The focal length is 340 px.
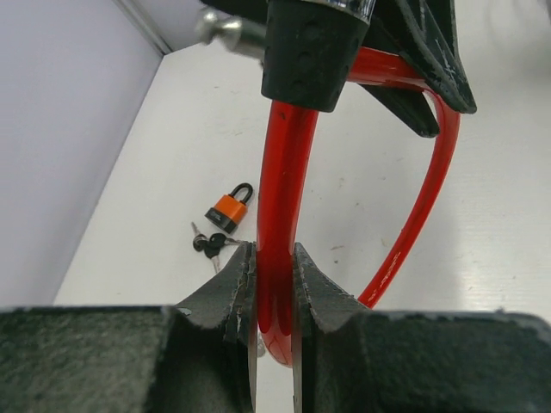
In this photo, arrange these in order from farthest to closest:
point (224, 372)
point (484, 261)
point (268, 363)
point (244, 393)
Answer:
point (268, 363) > point (484, 261) > point (244, 393) > point (224, 372)

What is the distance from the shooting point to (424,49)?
0.431ft

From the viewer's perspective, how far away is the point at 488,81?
1.281 feet

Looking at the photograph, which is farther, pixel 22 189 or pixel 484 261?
pixel 22 189

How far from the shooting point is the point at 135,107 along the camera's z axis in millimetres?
753

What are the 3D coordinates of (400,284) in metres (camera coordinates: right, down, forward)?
(0.122, 0.073, 0.330)

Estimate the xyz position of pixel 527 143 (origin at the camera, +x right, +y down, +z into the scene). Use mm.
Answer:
(256, -68, 340)

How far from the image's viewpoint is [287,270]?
4.43 inches

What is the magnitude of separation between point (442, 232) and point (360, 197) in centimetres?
9.7

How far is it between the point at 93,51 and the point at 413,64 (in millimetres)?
725

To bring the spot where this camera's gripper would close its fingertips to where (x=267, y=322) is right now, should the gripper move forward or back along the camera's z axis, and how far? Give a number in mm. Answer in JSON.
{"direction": "back", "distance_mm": 28}

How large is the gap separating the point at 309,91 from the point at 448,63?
94 millimetres

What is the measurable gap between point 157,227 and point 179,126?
211 mm

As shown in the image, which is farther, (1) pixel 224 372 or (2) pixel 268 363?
(2) pixel 268 363

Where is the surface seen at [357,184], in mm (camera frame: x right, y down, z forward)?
(98, -30, 403)

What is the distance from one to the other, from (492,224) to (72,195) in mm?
654

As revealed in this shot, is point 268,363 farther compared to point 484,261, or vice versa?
point 268,363

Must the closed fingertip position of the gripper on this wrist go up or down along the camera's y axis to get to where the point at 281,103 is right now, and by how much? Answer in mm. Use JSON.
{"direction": "up", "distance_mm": 44}

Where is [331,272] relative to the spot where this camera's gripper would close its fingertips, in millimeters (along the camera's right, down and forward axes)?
(60, 50, 217)

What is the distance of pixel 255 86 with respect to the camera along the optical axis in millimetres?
579

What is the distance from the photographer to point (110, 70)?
2.299 ft

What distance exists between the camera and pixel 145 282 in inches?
18.88

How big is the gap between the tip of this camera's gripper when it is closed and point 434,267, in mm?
235

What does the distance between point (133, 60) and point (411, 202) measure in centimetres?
69.4

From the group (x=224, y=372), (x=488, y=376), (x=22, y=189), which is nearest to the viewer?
(x=488, y=376)

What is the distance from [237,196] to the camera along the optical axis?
477 mm

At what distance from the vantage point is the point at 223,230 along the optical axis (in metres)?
0.45
